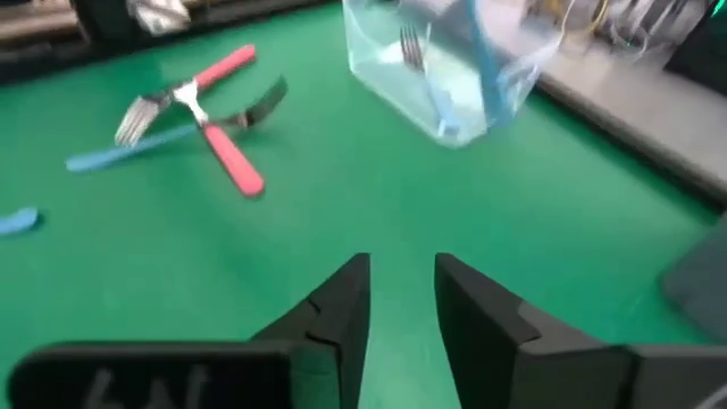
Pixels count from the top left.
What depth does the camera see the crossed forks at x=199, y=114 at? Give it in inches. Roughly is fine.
14
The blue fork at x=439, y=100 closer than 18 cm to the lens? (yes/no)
No
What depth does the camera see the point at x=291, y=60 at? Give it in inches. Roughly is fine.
17
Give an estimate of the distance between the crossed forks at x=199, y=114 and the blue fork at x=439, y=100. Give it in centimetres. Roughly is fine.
23
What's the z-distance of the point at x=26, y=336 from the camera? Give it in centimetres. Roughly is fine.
23
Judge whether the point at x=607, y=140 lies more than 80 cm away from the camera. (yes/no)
No
